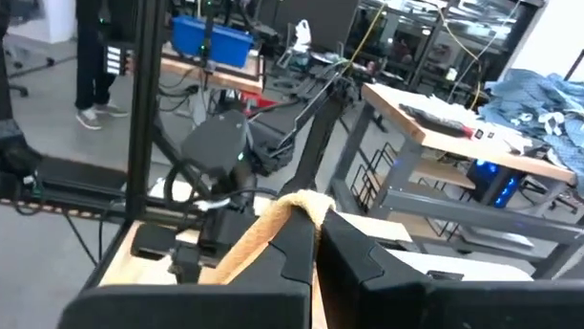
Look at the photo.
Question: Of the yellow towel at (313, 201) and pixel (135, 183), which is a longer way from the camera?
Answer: pixel (135, 183)

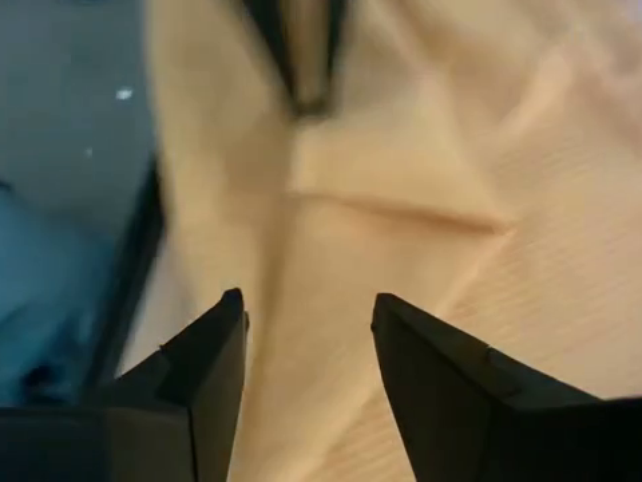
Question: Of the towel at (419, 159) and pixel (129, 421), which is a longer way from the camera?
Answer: the towel at (419, 159)

